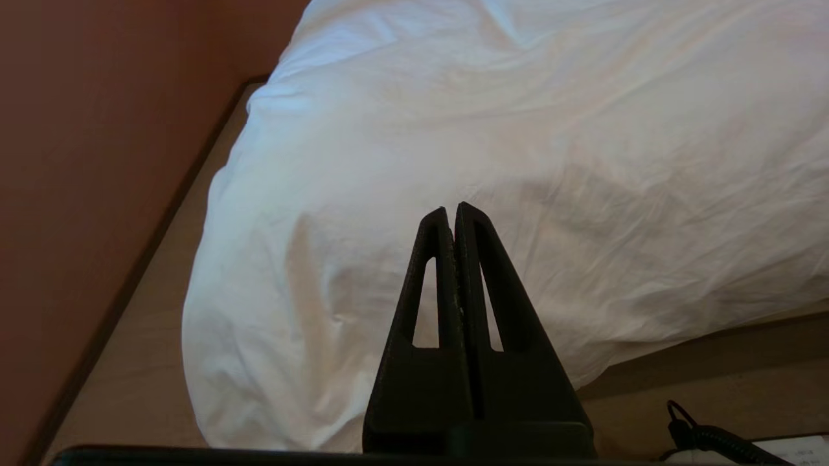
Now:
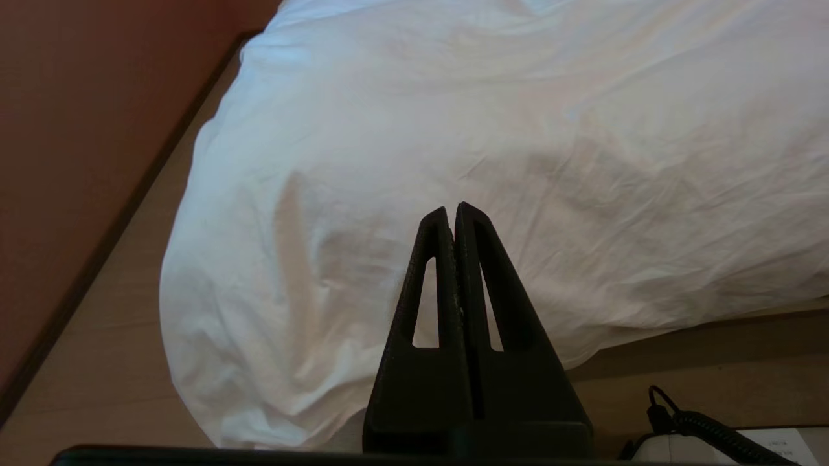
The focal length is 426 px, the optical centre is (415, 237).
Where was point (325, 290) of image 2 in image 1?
[338, 324]
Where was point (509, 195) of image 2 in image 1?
[506, 223]
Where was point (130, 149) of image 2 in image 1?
[144, 198]
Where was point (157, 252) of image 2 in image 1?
[173, 296]
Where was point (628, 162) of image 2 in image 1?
[617, 184]
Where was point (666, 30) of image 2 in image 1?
[643, 55]
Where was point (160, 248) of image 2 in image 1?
[176, 292]
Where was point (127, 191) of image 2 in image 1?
[143, 238]
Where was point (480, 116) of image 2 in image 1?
[474, 150]
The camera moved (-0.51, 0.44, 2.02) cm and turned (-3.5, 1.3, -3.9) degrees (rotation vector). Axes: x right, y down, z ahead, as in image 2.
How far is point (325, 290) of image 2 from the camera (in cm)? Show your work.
Match in image 1: (338, 324)
Lens distortion: small
With the camera's turn undone = (338, 324) rotated by (3.5, -1.3, 3.9) degrees = (324, 292)
Disparity in y = 292 − 290 = 2 px, too small to triangulate
Depth by eye ≈ 40.0 cm
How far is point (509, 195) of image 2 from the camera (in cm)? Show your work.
Match in image 1: (506, 223)
Lens distortion: small
With the camera's turn undone = (506, 223) rotated by (3.5, -1.3, 3.9) degrees = (498, 203)
Disparity in x = 498 − 509 = -11 px
Pixels from centre = 498 − 415 = 83 px
Depth = (focal length × move right − pixels from centre × move ahead) / disparity = (426 × (-0.51) − 83 × 2.02) / (-11) = (-217.26 − 167.66) / (-11) = -384.92 / (-11) = 35.0 cm
